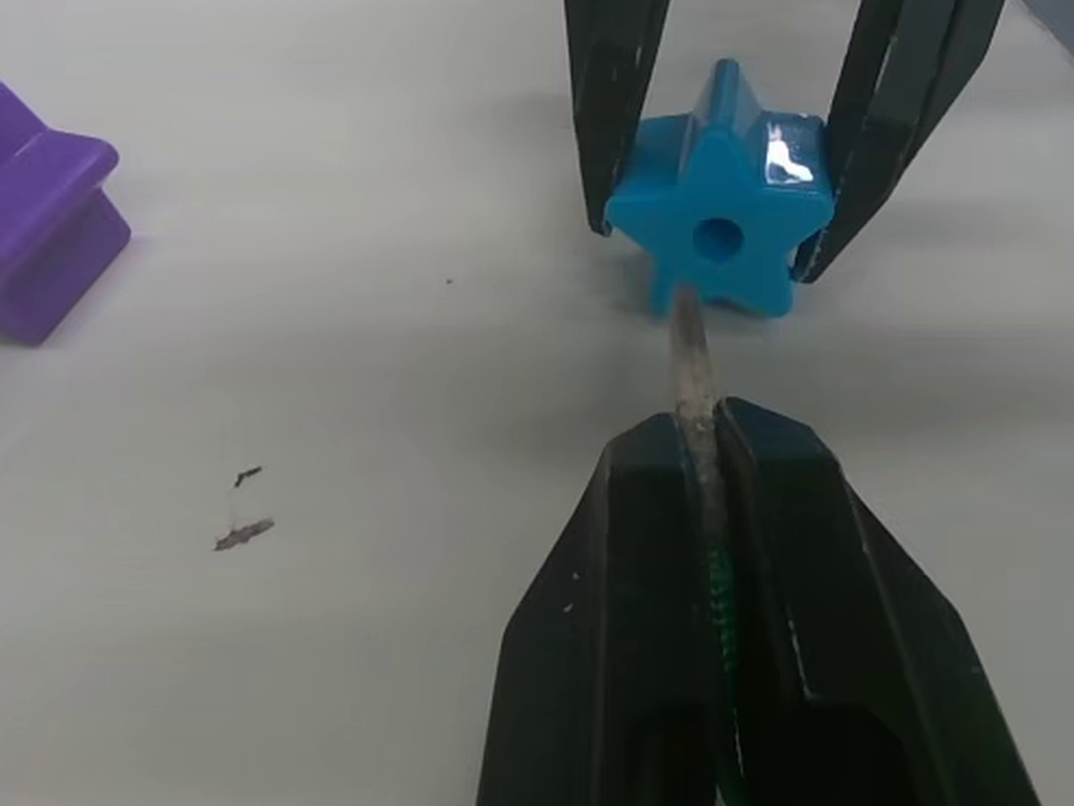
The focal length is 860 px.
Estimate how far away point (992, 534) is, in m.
0.110
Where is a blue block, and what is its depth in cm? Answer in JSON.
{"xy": [722, 190], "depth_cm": 12.3}
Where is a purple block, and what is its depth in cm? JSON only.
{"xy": [25, 229], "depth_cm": 13.1}
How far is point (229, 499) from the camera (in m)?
0.116
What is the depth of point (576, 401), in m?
0.127
